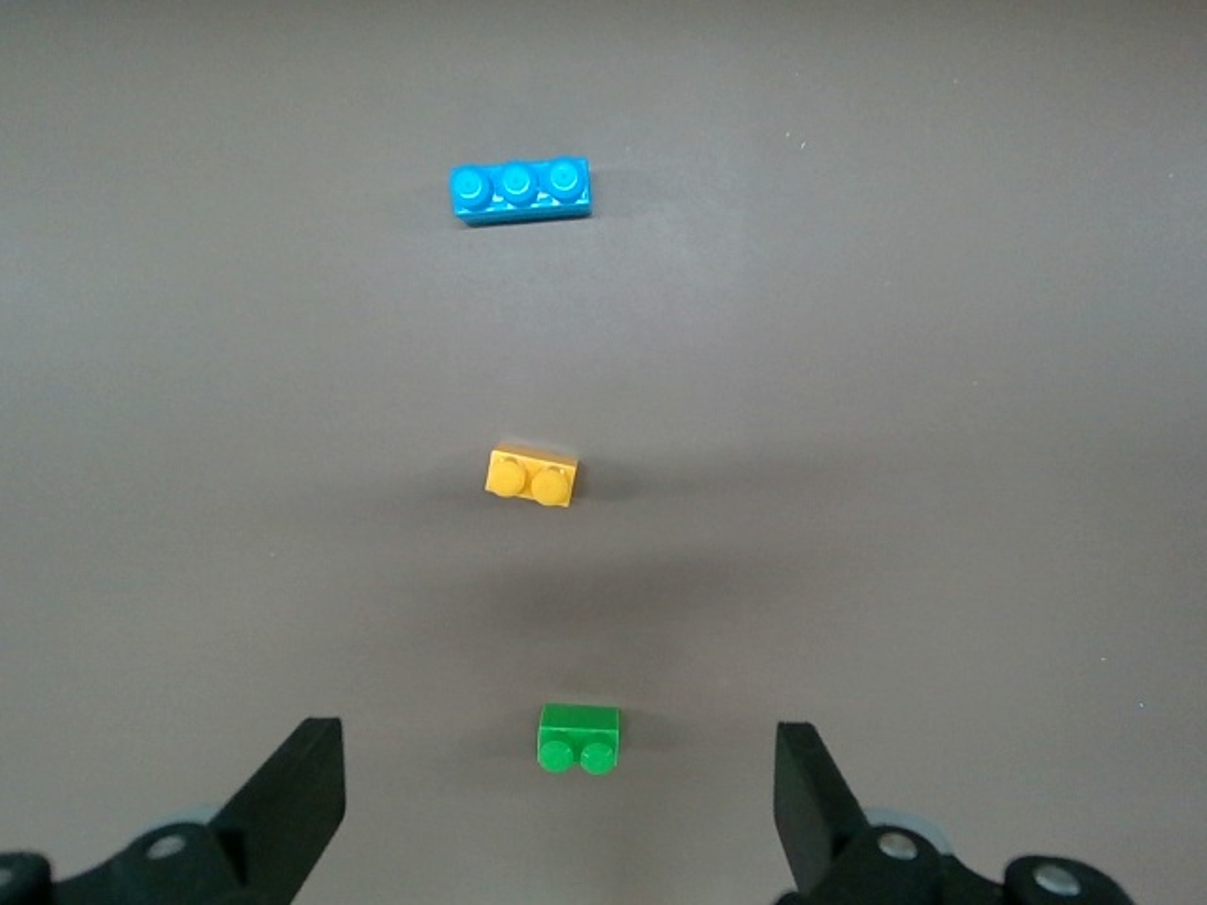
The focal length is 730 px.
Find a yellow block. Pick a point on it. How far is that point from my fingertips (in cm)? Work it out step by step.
Where the fingertips would meet: pixel (563, 737), depth ≈ 16.4 cm
Yellow block: pixel (521, 472), depth ≈ 52.4 cm
Ahead = object depth − fingertip depth = 52.4 − 16.4 = 36.0 cm
Right of the fingertips ≈ -5.3 cm
Down from the fingertips ≈ -5.4 cm
Straight-line distance = √(ahead² + right² + down²) = √(36.0² + (-5.3)² + (-5.4)²) = 36.8 cm
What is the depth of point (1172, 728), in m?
0.61
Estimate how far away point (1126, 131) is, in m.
0.53
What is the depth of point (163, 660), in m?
0.60
